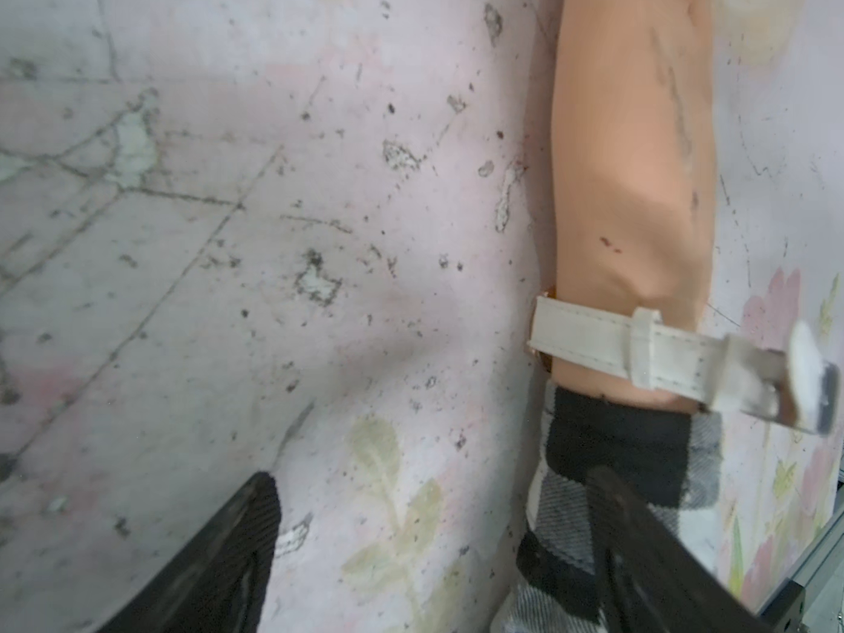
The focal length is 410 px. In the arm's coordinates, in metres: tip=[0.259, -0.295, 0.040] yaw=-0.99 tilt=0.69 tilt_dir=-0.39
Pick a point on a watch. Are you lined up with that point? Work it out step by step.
Watch: pixel (613, 344)
Going straight down, the gripper lands at: (383, 447)
Error right in the picture ≈ 0.055 m
Error up in the picture ≈ 0.027 m
Picture right, in the arm's axes = (cos(yaw), sin(yaw)) = (cos(-0.99), sin(-0.99)) = (0.549, -0.836)
Picture up, in the arm's axes = (-sin(yaw), cos(yaw)) = (0.836, 0.549)
Move = error right * picture right + error up * picture up = 0.055 * (0.549, -0.836) + 0.027 * (0.836, 0.549) = (0.053, -0.031) m
New position = tip + move = (0.259, -0.295) + (0.053, -0.031) = (0.312, -0.326) m
Length of the move = sqrt(0.053^2 + (-0.031)^2) = 0.061 m
Lined up (within 0.02 m)? 0.061 >= 0.02, so no
